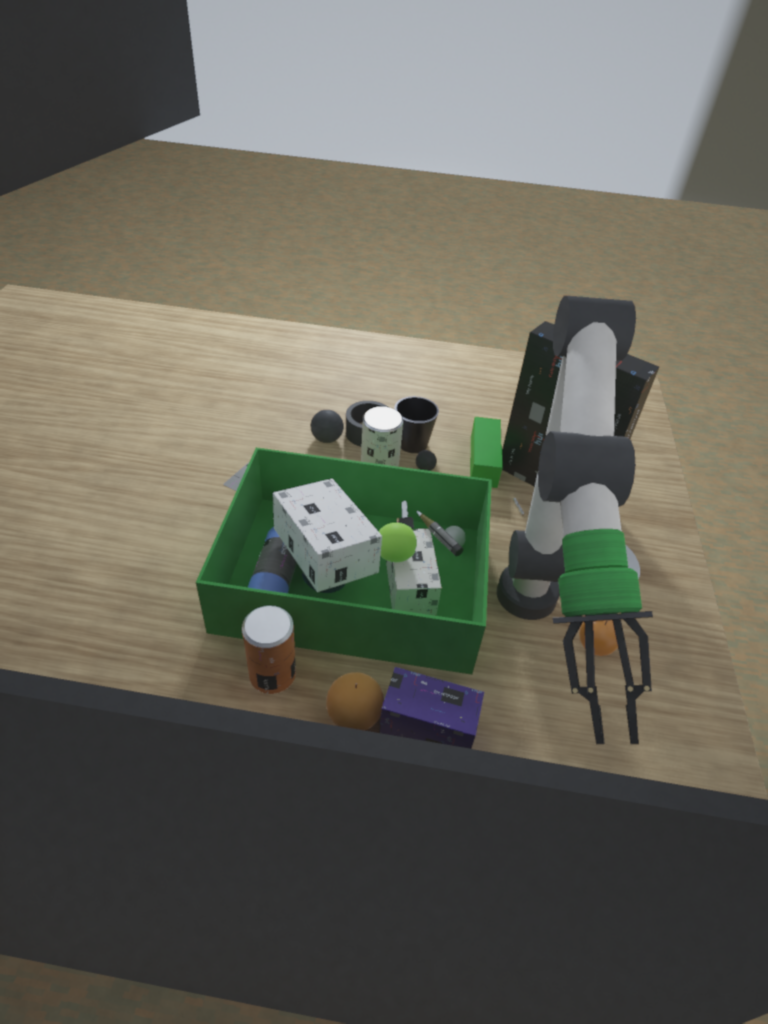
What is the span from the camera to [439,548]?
3.771 ft

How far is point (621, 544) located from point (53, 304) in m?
1.555

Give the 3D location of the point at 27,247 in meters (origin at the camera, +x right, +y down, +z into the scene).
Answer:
(-1.939, -1.439, 3.637)

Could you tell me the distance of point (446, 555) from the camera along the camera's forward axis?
1139 millimetres

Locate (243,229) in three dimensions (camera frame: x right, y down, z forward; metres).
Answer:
(-0.836, -1.680, 3.976)

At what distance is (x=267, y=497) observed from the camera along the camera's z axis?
1.204 meters

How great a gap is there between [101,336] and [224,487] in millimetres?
624

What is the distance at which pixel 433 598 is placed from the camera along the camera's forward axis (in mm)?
1007

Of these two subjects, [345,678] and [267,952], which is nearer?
[345,678]

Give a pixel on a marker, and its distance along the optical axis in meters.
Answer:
[442, 535], 1.047 meters

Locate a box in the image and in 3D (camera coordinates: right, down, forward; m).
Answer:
(430,709), at (0.059, 0.251, 0.850)

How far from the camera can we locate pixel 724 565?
88.74 inches

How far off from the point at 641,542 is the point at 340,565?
58.0 centimetres

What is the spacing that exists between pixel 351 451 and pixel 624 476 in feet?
2.382

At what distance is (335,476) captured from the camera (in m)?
1.146

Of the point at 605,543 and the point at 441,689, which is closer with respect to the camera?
the point at 605,543

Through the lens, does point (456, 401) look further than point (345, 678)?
Yes

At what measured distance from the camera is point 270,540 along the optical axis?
1.064 m

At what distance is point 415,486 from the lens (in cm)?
113.6
